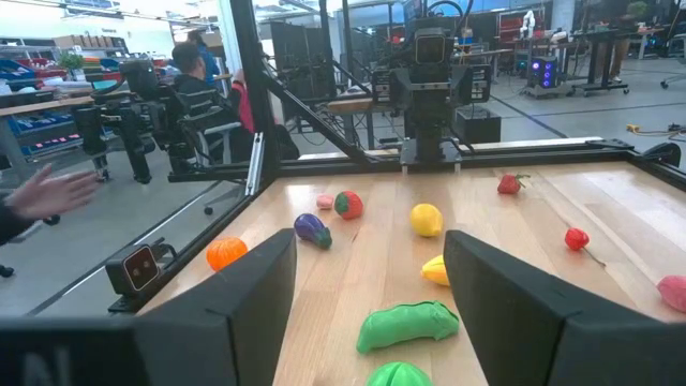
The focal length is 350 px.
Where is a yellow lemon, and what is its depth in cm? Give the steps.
Pixel: (424, 214)
Endpoints: (426, 204), (426, 236)
Span in the image = 236 - 204 = 32 px
Real span ≈ 4.4 cm
Depth = focal length × real span / span in the image = 350 × 4.4 / 32 = 48.1 cm
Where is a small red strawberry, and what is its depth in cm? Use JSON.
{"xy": [510, 186], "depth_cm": 57.8}
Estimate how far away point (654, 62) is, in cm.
509.6
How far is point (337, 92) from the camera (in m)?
2.381
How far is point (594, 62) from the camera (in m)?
4.594
